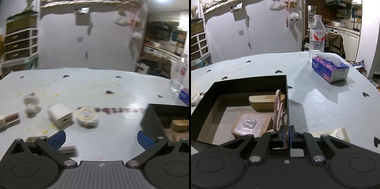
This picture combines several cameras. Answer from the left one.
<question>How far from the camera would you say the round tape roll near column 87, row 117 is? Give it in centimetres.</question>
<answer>The estimated depth of the round tape roll near column 87, row 117 from the camera is 26.1 cm.</answer>
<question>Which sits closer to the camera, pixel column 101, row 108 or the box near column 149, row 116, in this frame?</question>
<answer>Of the two, pixel column 101, row 108 and the box near column 149, row 116, the one nearest the camera is the box near column 149, row 116.</answer>
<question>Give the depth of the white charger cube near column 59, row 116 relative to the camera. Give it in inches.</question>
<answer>The distance between the lens and the white charger cube near column 59, row 116 is 9.5 in.</answer>
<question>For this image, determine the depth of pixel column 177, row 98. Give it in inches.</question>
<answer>The depth of pixel column 177, row 98 is 16.6 in.</answer>
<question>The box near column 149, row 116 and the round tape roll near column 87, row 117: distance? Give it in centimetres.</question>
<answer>Measured point to point, the box near column 149, row 116 and the round tape roll near column 87, row 117 are 15.1 cm apart.</answer>
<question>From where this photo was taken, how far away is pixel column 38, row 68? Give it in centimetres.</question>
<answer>In camera coordinates, pixel column 38, row 68 has a depth of 114.1 cm.</answer>
